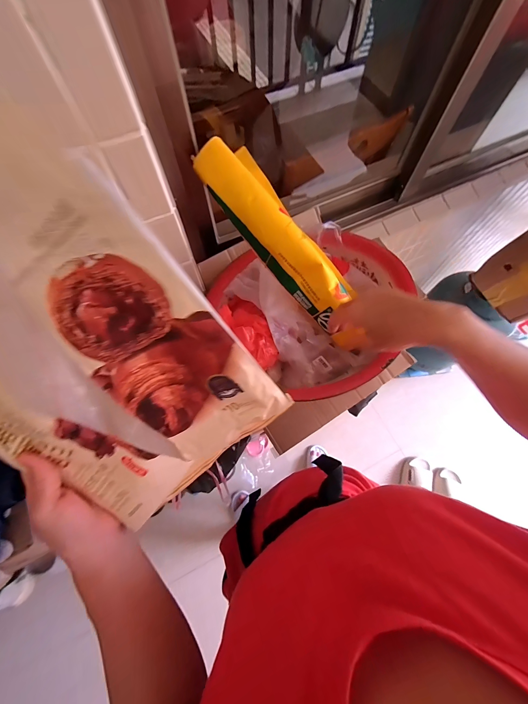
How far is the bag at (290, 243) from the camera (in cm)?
44.0
